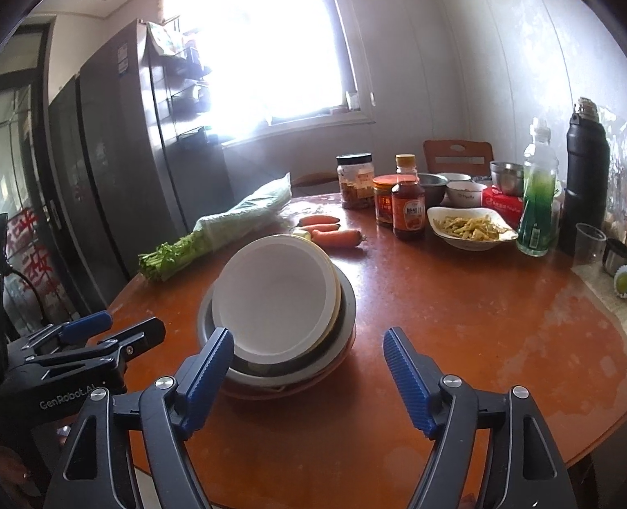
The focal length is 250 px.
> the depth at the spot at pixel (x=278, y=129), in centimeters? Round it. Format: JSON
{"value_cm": 135}
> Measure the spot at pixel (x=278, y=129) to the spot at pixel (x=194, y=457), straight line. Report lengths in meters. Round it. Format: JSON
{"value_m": 1.52}
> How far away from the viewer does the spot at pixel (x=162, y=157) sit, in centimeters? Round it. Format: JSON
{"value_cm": 86}
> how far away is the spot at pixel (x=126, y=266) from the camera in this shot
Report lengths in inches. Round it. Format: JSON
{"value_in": 43}
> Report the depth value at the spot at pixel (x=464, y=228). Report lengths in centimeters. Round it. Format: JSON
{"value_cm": 40}
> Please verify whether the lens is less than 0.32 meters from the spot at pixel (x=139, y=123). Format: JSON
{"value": false}
